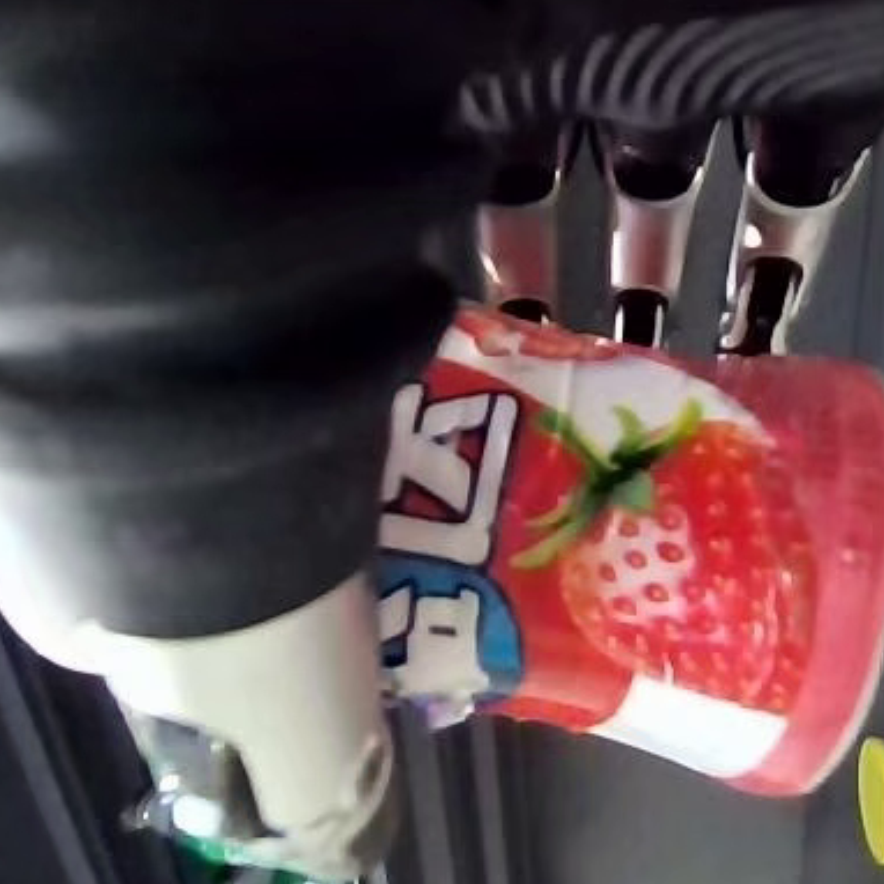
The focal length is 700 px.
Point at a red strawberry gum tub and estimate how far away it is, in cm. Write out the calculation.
Location: (644, 547)
Edge pixels: (612, 739), (665, 359)
Span in the image = sqrt((665 - 612)**2 + (739 - 359)**2) = 384 px
Real span ~ 5.6 cm
Depth = focal length * real span / span in the image = 700 * 5.6 / 384 = 10.2 cm
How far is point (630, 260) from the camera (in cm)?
14.2
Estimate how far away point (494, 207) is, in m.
0.138
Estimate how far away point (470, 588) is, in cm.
9.3
